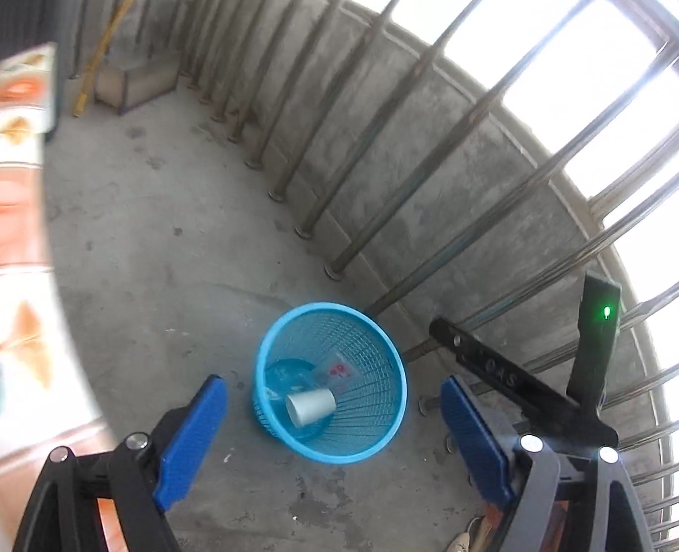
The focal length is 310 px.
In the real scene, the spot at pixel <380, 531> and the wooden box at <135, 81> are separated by one hundred forty-six centimetres, point to point.
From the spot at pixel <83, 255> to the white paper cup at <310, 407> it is fifty-eight centimetres.
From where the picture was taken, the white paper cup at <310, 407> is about fifty-two centimetres away.
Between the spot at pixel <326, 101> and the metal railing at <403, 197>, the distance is twenty-nine centimetres.
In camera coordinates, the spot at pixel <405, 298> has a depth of eighty-one centimetres.
